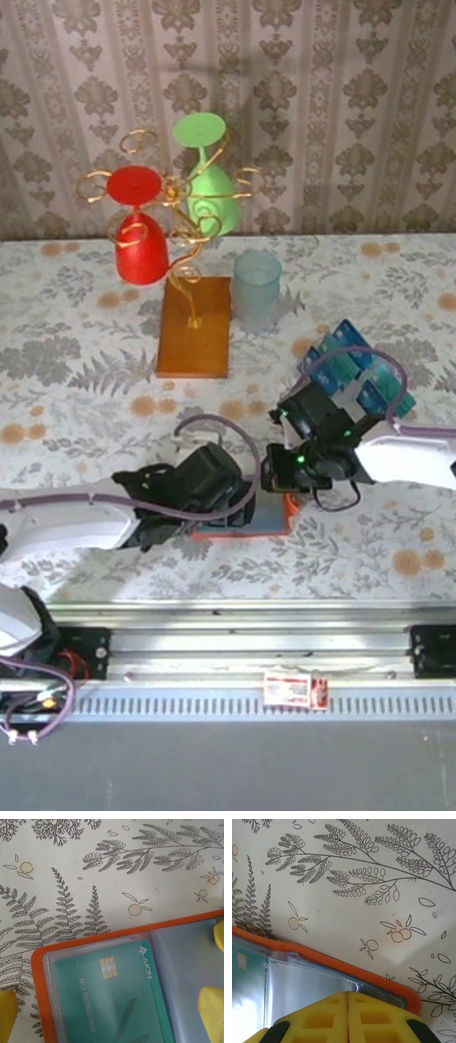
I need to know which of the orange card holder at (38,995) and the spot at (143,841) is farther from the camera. The spot at (143,841).
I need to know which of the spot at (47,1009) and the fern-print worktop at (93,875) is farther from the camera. The fern-print worktop at (93,875).
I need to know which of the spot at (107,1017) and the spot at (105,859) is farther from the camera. The spot at (105,859).
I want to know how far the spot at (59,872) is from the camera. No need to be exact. About 11 centimetres.
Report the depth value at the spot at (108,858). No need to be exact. About 12 centimetres.
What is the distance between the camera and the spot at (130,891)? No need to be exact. About 12 centimetres.
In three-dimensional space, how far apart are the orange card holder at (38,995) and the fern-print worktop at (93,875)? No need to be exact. About 8 centimetres.
